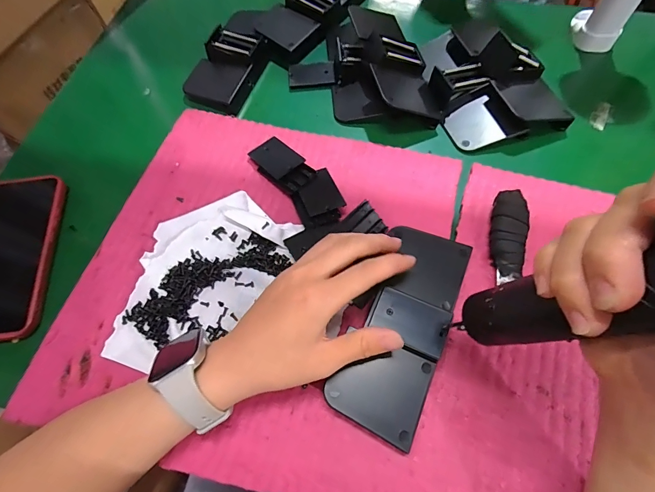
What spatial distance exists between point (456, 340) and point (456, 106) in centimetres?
25.2

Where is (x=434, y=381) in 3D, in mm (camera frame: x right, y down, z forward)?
(83, 106, 286)

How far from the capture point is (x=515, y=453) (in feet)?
0.858

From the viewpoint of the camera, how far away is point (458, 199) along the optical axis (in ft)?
1.168

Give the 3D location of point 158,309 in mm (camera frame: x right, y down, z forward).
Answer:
(-144, 54, 313)

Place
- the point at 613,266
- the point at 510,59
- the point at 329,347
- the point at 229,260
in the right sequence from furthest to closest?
the point at 510,59, the point at 229,260, the point at 329,347, the point at 613,266

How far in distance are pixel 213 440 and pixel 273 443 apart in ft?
0.145

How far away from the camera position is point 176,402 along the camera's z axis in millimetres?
237

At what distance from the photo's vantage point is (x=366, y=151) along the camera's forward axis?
15.06 inches

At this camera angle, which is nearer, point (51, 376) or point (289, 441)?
point (289, 441)

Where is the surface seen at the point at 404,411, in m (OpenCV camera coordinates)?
(0.055, 0.119, 0.264)

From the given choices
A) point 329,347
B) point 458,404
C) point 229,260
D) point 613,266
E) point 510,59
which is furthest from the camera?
point 510,59

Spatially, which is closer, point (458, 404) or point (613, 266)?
point (613, 266)

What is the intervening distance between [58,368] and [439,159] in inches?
15.50

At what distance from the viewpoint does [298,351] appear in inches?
9.50

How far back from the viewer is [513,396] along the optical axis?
278 mm

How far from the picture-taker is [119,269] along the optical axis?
1.111 ft

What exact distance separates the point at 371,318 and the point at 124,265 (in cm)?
23.2

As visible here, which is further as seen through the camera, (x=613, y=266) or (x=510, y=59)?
(x=510, y=59)

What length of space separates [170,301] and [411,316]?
20.2 cm

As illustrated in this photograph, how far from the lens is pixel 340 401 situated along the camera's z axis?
264 millimetres

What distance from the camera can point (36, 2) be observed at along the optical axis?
104.1 cm

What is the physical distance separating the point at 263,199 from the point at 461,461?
275 mm
